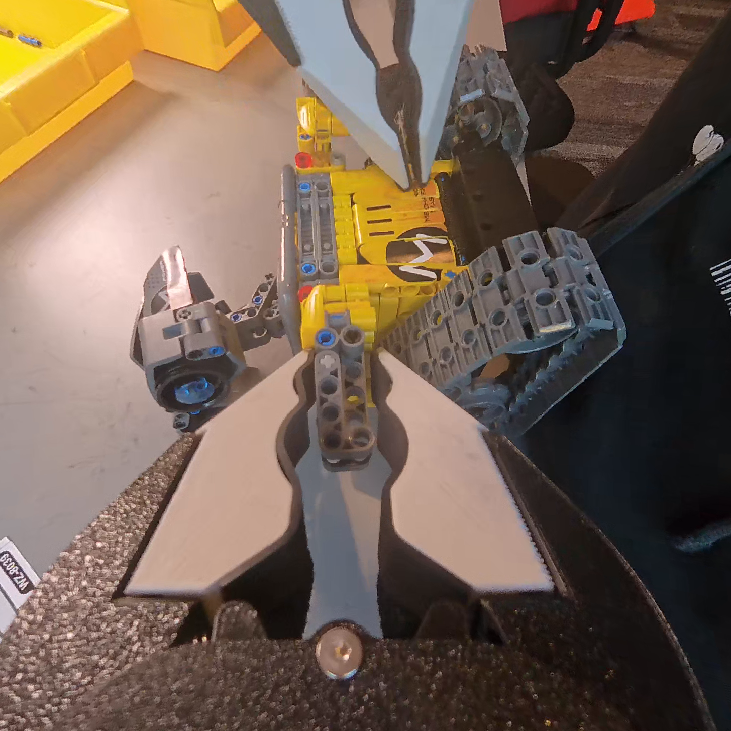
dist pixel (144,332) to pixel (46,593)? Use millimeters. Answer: 121 mm
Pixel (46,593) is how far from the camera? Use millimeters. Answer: 60 mm
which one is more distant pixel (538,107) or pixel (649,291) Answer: pixel (538,107)
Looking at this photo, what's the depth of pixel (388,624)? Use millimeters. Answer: 185 mm
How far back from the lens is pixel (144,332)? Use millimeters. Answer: 163 mm
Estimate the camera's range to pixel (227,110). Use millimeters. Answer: 382 mm
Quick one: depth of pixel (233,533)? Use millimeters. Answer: 69 mm
